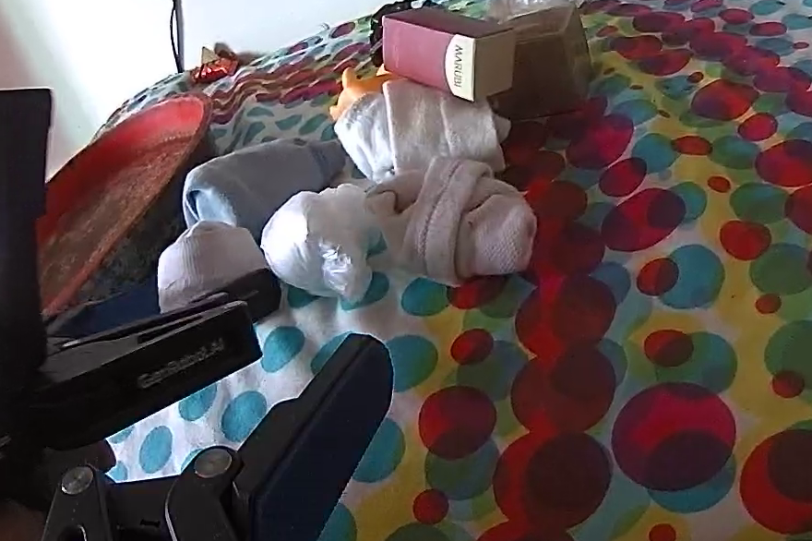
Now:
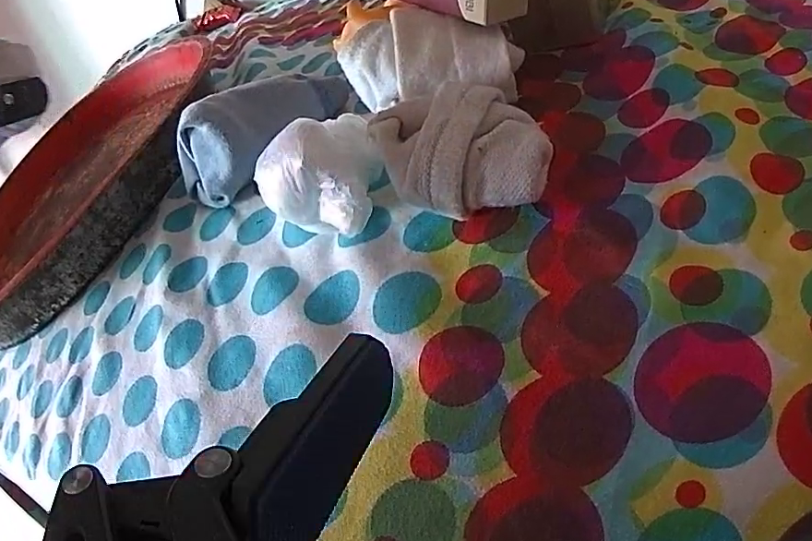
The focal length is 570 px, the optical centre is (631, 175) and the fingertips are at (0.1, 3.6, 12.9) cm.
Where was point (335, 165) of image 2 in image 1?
[337, 236]
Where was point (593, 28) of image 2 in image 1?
[576, 95]
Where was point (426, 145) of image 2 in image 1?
[421, 218]
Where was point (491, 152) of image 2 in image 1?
[480, 226]
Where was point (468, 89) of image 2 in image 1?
[458, 164]
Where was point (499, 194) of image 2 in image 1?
[488, 264]
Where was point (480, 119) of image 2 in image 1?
[469, 194]
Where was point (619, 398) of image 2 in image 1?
[599, 451]
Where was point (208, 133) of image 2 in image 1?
[213, 196]
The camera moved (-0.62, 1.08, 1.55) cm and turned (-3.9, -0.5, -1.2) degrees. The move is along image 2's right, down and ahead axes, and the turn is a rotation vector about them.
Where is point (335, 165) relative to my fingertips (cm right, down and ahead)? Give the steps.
Same point in image 1: (337, 236)
Lens distortion: too large to triangulate
Depth by eye ≈ 16.8 cm
Right of the camera ≈ -9.7 cm
Down from the camera ≈ -0.3 cm
From the fingertips = (right, down, depth) − fingertips = (-9.7, -0.3, 16.8) − (0.1, 3.6, 12.9) = (-9.8, -3.9, 3.9) cm
If I closed now, would that point be between the fingertips? no
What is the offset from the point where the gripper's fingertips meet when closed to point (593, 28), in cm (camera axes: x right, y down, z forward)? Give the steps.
Same point in image 1: (576, 95)
Lens distortion: too large to triangulate
Depth by eye ≈ 27.2 cm
Right of the camera ≈ -1.8 cm
Down from the camera ≈ -7.2 cm
From the fingertips = (right, down, depth) − fingertips = (-1.8, -7.2, 27.2) − (0.1, 3.6, 12.9) = (-1.9, -10.8, 14.3) cm
If I closed now, would that point be between the fingertips? no
